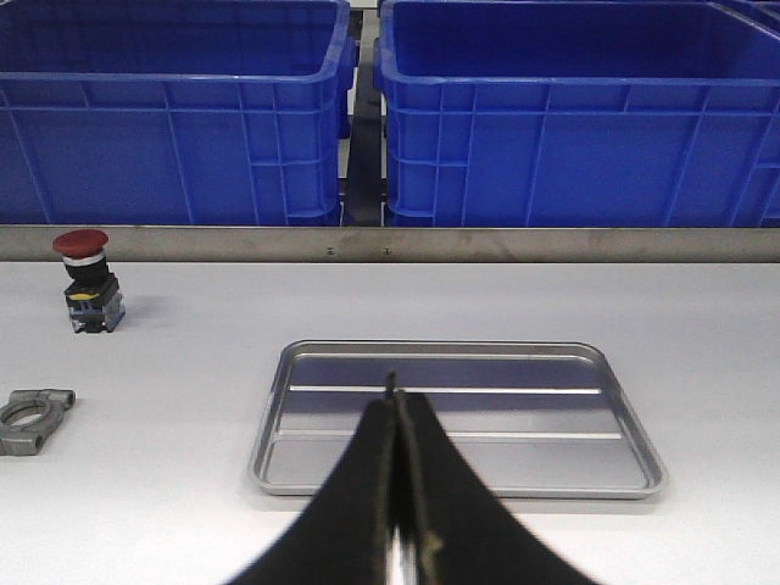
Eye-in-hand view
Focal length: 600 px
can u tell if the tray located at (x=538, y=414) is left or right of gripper Right.
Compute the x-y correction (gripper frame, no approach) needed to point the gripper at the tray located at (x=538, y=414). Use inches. Right 3.8 inches and down 5.8 inches.
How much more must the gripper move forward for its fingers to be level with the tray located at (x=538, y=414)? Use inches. Roughly 9.2 inches.
